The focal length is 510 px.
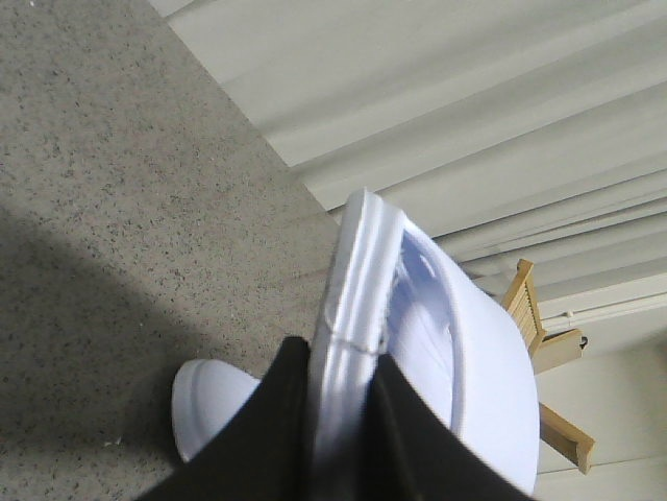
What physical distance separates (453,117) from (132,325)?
491 mm

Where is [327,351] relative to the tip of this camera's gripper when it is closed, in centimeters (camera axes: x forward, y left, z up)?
(-2.4, 0.1, 1.1)

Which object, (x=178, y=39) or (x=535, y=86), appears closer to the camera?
(x=178, y=39)

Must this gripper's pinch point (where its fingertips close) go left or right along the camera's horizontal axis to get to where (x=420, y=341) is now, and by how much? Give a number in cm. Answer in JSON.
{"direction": "right", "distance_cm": 2.5}

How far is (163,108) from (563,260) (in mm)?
900

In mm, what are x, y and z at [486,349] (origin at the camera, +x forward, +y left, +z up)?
(129, -38, -30)

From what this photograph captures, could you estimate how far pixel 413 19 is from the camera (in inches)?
21.18

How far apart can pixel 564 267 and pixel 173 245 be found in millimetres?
934

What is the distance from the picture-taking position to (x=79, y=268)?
0.992 ft

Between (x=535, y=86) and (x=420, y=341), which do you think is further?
(x=535, y=86)

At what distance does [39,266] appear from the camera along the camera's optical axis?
0.277 m

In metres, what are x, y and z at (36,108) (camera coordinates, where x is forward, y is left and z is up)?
(0.307, 0.176, 0.072)

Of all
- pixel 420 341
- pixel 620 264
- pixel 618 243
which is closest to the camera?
pixel 420 341

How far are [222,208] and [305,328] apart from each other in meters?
0.185

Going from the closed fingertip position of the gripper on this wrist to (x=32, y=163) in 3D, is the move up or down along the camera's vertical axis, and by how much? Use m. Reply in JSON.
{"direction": "up", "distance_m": 0.070}

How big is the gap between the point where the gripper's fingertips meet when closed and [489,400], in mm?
39

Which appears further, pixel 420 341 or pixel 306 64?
pixel 306 64

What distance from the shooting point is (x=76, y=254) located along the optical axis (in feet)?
0.997

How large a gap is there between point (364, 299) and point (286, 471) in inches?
1.43

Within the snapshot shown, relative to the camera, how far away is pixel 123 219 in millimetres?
351

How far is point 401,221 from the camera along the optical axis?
115mm

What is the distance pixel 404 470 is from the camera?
6.8 centimetres

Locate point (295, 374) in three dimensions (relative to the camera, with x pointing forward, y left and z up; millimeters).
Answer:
(94, 7, -26)

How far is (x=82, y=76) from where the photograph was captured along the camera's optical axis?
35.2cm

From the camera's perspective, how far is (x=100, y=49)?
379 mm

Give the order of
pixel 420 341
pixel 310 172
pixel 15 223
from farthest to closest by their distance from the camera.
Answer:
1. pixel 310 172
2. pixel 15 223
3. pixel 420 341

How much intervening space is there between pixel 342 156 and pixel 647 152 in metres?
0.459
